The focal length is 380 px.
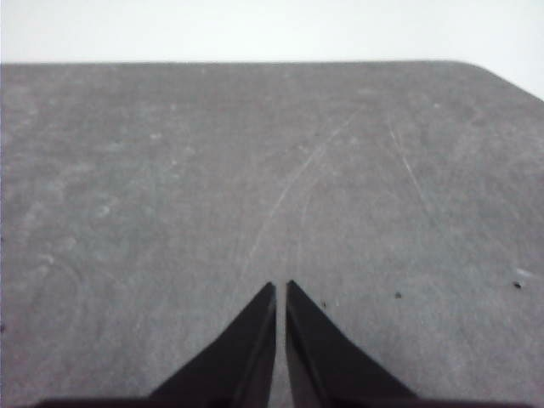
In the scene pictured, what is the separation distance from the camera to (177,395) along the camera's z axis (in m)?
0.067

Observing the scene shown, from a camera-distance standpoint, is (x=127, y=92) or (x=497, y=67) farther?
(x=497, y=67)

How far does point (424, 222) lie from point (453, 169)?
0.108 m

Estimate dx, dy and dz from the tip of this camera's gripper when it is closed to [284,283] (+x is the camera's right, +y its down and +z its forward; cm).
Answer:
(0.3, 2.7, 14.4)

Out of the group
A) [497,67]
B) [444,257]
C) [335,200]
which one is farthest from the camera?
[497,67]

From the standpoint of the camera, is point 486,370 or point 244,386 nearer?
point 244,386

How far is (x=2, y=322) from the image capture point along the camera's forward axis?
23.0 centimetres

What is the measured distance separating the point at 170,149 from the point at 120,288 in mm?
195

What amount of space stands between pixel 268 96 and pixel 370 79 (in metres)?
0.190

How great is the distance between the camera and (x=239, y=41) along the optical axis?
0.644m

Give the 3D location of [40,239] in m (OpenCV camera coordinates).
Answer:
(-0.180, 0.028, 0.291)

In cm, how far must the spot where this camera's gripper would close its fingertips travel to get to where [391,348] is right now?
13.8

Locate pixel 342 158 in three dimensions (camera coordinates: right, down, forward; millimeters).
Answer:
(69, -48, 413)

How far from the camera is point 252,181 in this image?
1.211 feet

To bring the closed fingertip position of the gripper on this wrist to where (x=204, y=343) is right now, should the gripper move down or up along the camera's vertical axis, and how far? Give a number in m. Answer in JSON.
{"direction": "down", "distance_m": 0.054}

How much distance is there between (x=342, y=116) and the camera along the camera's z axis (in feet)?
1.644

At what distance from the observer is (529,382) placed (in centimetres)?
21.6

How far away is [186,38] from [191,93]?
0.146 m

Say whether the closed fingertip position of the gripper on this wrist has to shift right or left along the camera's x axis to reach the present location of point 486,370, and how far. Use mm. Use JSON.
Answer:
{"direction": "right", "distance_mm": 119}

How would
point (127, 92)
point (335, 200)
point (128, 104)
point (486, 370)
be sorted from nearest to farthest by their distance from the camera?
1. point (486, 370)
2. point (335, 200)
3. point (128, 104)
4. point (127, 92)

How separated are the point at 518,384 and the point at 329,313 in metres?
0.111

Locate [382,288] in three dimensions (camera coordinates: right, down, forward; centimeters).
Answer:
(7.2, 6.0, 26.8)

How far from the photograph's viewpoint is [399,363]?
0.730 ft

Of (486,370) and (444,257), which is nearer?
(486,370)

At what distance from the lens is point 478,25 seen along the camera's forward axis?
685 mm

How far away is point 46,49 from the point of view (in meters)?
0.606

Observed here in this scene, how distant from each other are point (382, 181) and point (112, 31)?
49.6cm
